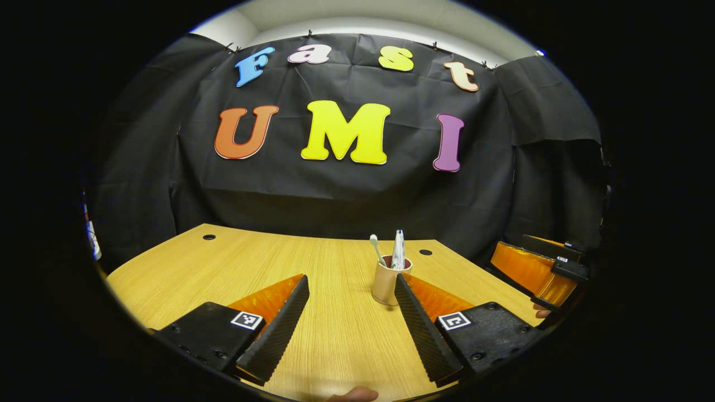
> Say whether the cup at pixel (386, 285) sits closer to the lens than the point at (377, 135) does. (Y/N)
Y.
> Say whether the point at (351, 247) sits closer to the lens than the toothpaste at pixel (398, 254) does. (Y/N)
N.
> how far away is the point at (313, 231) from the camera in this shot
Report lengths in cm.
59 centimeters.
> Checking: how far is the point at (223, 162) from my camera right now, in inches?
20 inches.
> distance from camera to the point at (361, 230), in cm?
61 centimeters.
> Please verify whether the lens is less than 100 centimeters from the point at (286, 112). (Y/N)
Y.
